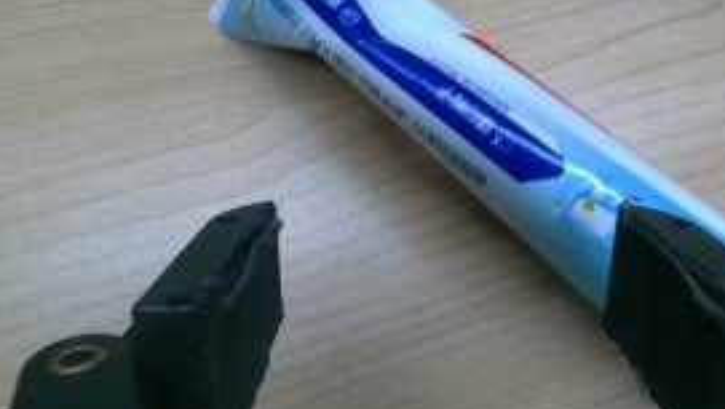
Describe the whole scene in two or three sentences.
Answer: A shiny light blue and white tube with a dark blue label lies on a pale wood-grain surface. Two black gripper fingers reach in from the lower left and lower right, with the right one overlapping part of the tube.
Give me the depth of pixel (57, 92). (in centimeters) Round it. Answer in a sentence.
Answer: It's roughly 17cm from the lens.
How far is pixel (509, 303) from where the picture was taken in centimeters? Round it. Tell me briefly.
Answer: Maybe 15cm.
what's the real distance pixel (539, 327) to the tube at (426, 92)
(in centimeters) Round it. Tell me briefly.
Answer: Approximately 7cm.
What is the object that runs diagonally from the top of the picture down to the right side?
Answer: It is a tube that looks like toothpaste.
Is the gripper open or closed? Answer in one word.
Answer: Open
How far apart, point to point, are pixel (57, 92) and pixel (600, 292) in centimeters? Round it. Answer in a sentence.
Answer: The distance is about 16cm.
